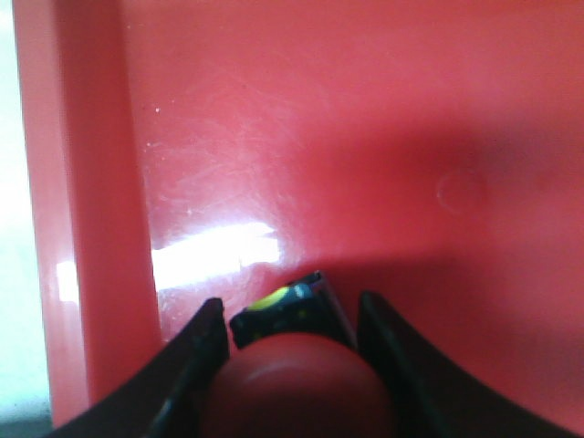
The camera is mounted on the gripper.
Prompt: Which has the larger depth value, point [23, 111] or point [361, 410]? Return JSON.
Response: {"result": "point [23, 111]"}

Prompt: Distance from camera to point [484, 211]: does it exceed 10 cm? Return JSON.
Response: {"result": true}

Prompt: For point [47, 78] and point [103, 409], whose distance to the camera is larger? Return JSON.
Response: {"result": "point [47, 78]"}

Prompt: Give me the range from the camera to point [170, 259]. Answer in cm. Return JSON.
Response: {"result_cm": 15.6}

